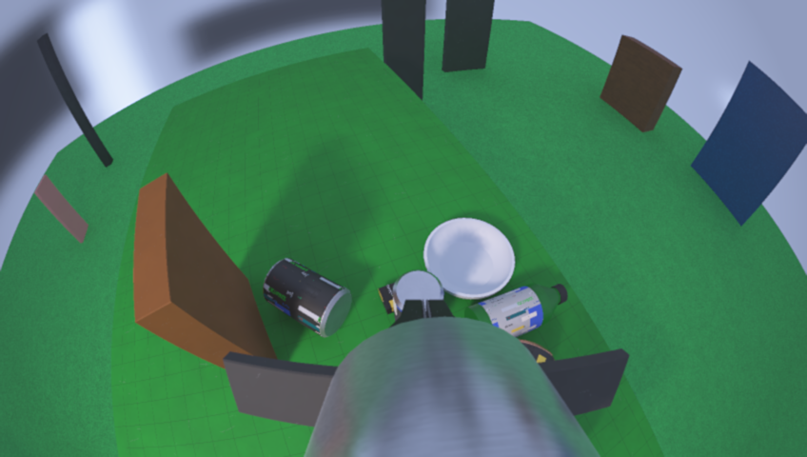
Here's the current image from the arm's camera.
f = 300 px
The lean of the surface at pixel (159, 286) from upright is 90°.
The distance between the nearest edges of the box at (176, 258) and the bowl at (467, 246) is 0.251 meters.
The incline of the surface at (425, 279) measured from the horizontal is 1°.
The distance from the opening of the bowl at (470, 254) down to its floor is 0.029 meters.
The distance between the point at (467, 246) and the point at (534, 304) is 0.156 meters.
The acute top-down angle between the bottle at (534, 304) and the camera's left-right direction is 18°.
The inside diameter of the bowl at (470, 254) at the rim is 0.131 meters.
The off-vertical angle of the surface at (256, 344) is 0°.
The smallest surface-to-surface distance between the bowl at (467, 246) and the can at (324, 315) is 0.114 meters.
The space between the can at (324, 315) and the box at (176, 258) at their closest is 0.026 meters.
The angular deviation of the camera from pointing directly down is 37°.
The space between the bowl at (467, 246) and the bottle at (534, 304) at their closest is 0.006 meters.
